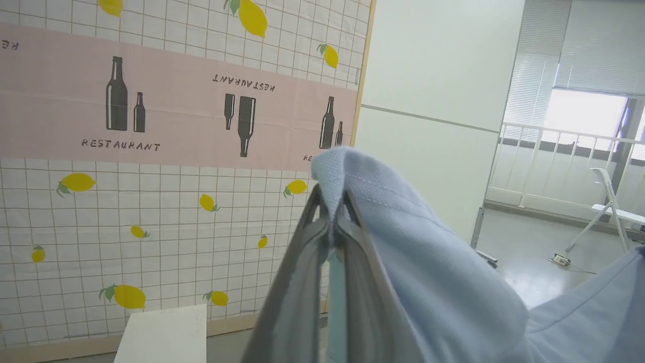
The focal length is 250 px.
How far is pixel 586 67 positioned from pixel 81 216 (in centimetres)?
445.8

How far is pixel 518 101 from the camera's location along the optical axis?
2957mm

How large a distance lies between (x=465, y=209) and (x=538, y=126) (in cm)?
226.1

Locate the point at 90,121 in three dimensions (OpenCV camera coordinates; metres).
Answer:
(-0.579, -0.126, 0.595)

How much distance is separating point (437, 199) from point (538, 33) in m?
2.96

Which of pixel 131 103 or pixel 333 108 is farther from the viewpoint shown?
pixel 333 108

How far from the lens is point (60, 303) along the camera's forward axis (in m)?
0.65

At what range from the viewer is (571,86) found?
279.4 centimetres

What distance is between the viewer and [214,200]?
768 millimetres

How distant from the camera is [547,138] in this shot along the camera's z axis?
2.90 metres

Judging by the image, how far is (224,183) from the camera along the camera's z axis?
77.0 cm

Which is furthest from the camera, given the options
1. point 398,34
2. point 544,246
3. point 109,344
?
point 544,246

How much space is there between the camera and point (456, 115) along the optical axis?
1.42 metres

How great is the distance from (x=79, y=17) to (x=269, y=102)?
48.4 cm

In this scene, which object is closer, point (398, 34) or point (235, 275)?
point (235, 275)

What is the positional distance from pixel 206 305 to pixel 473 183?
5.425ft

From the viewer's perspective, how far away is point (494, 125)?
1.58m

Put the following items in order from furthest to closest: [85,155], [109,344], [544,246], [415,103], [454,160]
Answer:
[544,246], [454,160], [415,103], [109,344], [85,155]

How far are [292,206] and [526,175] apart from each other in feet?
11.05

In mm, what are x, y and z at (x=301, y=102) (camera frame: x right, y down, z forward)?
(-68, -229, 810)

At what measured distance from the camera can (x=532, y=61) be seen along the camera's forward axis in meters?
2.87

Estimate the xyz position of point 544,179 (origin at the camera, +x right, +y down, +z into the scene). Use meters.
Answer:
(2.734, 0.089, 2.928)

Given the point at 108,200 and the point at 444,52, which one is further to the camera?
the point at 444,52
